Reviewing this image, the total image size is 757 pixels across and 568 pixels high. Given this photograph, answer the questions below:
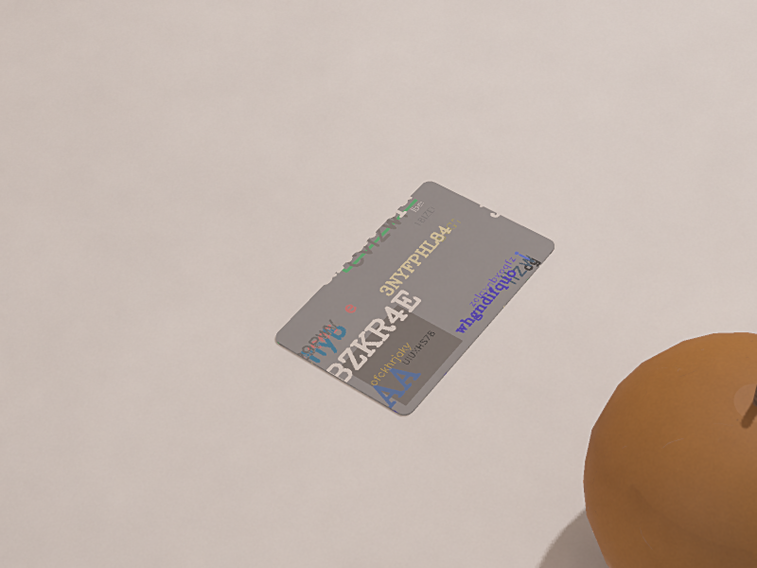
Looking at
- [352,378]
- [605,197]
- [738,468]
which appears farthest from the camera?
[605,197]

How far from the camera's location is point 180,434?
1.483 feet

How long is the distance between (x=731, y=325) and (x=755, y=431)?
0.386 ft

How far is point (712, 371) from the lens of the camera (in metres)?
0.37

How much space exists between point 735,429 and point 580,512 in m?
0.08

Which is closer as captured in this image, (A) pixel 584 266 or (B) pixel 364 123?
(A) pixel 584 266

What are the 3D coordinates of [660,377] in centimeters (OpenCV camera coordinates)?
(7.2, 2.4, 37.4)

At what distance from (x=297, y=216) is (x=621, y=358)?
12.3cm

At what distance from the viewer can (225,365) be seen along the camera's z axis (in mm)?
468

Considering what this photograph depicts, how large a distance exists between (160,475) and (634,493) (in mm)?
152

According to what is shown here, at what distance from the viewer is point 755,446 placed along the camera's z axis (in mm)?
353

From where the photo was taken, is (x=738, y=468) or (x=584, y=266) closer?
(x=738, y=468)

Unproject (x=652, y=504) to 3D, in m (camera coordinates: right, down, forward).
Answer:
(0.067, 0.054, 0.358)

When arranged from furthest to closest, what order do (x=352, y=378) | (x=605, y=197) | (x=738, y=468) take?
(x=605, y=197)
(x=352, y=378)
(x=738, y=468)

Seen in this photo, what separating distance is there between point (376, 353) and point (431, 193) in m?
0.07

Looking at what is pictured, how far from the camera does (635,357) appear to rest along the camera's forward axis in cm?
46.2

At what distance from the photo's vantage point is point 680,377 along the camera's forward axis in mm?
370

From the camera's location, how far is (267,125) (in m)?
0.54

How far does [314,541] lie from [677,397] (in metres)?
0.12

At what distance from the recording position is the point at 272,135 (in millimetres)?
534

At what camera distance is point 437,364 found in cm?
46.3

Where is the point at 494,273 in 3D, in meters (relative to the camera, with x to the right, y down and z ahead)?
(0.038, -0.004, 0.486)
